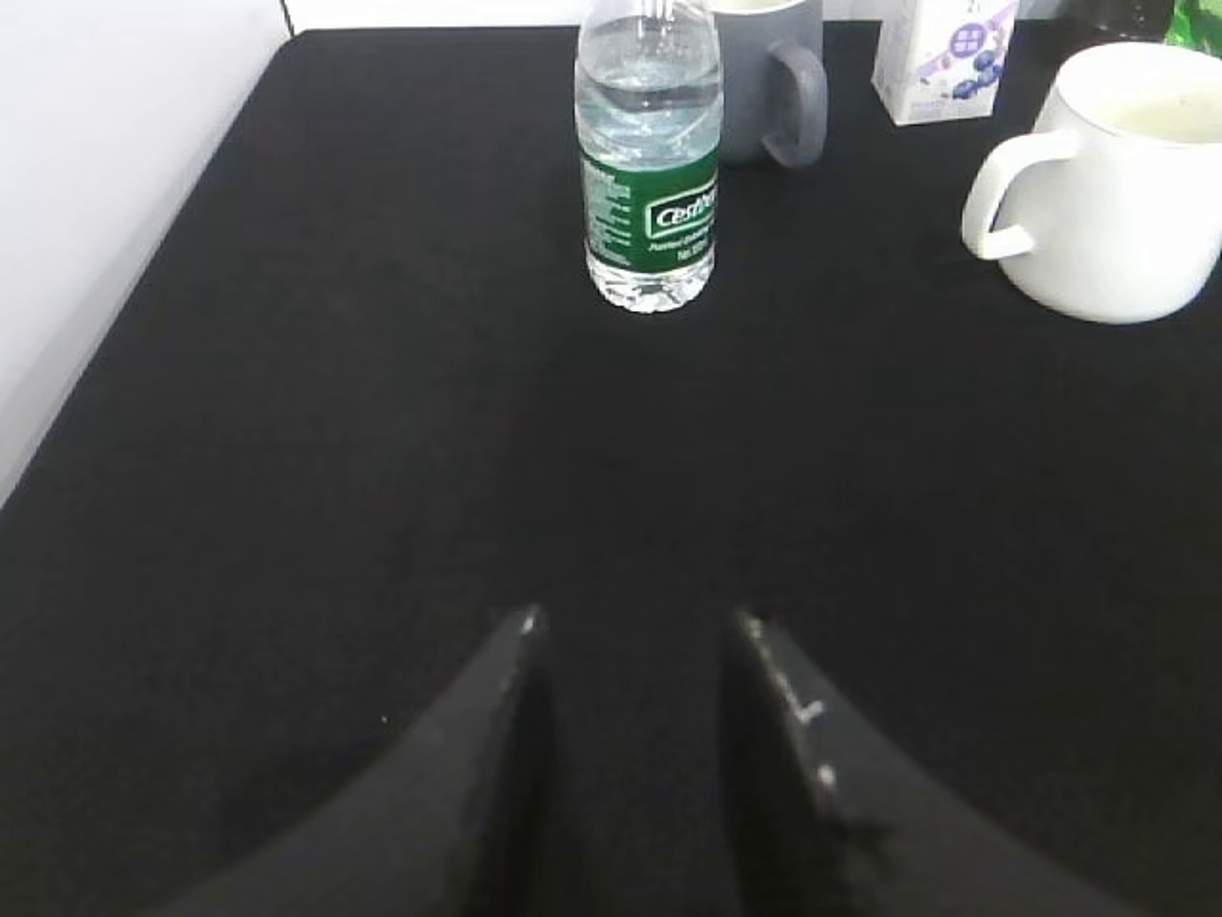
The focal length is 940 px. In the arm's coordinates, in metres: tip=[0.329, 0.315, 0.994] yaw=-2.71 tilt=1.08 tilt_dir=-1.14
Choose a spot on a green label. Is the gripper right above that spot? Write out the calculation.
Green label: at (652, 214)
Spot straight below the gripper: below the image
Gap right in the image ≈ 0.012 m
Gap up in the image ≈ 0.255 m
Image right, in the arm's axes = (cos(yaw), sin(yaw)) = (cos(-2.71), sin(-2.71)) = (-0.908, -0.418)
Image up, in the arm's axes = (-sin(yaw), cos(yaw)) = (0.418, -0.908)
Move = gap right * image right + gap up * image up = 0.012 * (-0.908, -0.418) + 0.255 * (0.418, -0.908) = (0.096, -0.237) m
Goal = tip + move = (0.329, 0.315) + (0.096, -0.237) = (0.425, 0.078) m
Length of the move = sqrt(0.096^2 + (-0.237)^2) = 0.256 m
Lined up (within 0.02 m)? 0.256 >= 0.02, so no
